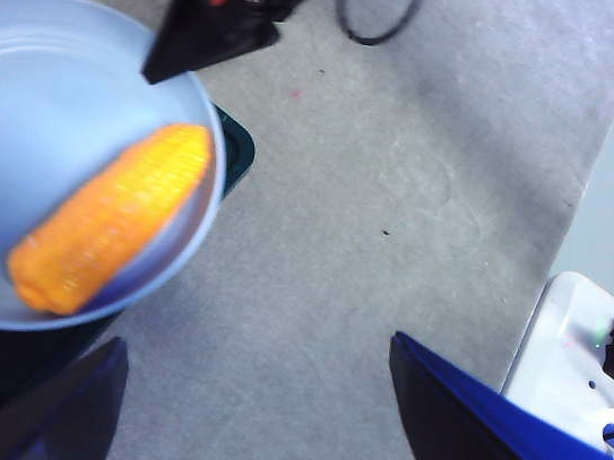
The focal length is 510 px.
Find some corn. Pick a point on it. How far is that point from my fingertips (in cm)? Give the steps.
Where the fingertips would meet: pixel (264, 348), depth ≈ 12.3 cm
Corn: pixel (100, 230), depth ≈ 27.8 cm
Ahead = object depth - fingertip depth = 27.8 - 12.3 = 15.5 cm
Right of the fingertips ≈ -8.8 cm
Down from the fingertips ≈ -2.7 cm
Total distance = √(ahead² + right² + down²) = √(15.5² + (-8.8)² + (-2.7)²) = 18.0 cm
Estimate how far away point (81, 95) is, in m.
0.326
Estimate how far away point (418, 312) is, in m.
0.374
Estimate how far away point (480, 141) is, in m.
0.455
